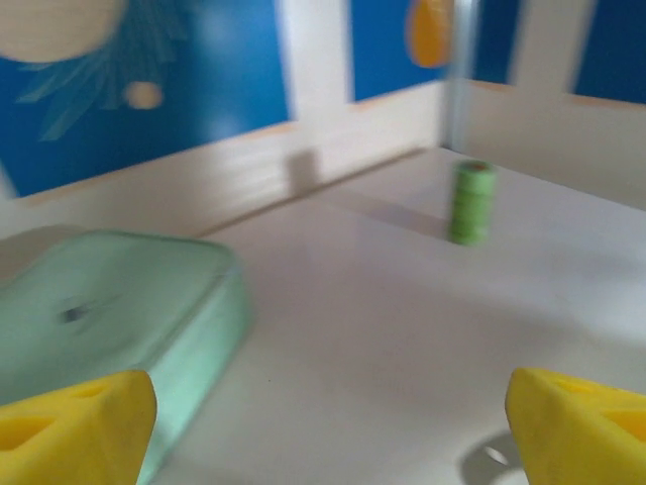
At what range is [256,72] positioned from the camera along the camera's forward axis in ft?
2.006

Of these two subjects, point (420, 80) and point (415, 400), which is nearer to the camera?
point (415, 400)

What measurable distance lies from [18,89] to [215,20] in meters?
0.258

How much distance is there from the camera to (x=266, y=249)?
23.01 inches

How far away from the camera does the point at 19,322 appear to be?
0.355 metres

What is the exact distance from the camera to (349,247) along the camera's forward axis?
571 mm

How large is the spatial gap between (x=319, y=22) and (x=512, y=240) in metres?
0.453

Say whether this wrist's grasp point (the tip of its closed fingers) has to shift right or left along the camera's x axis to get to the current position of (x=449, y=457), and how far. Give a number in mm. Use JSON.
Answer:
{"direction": "right", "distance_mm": 98}

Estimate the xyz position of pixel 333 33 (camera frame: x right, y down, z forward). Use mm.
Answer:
(17, -348, 661)

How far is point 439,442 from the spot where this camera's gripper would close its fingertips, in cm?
27.9

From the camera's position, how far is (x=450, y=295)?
467mm

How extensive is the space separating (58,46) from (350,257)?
437mm

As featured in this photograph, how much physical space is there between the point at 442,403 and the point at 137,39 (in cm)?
55.0

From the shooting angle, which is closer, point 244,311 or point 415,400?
point 415,400

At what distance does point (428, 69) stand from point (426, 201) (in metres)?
0.332

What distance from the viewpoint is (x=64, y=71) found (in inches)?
18.56

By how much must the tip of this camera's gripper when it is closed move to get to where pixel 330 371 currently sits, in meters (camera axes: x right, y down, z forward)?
(0.005, 0.093, 0.298)

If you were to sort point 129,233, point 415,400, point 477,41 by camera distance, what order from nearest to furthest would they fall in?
1. point 415,400
2. point 129,233
3. point 477,41

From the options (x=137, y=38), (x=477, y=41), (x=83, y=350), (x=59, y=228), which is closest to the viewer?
(x=83, y=350)

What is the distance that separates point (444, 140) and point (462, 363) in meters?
0.657

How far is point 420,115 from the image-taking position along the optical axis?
0.859 meters

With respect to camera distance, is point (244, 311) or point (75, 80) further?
point (75, 80)

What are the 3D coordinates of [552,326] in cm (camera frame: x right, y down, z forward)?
(24.1, 8.9, 41.4)

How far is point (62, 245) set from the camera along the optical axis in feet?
1.494

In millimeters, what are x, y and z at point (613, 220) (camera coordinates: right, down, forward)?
(420, -31, 570)

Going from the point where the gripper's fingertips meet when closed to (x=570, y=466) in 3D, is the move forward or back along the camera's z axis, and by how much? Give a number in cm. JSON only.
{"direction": "back", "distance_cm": 2.3}

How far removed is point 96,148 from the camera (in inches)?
20.64
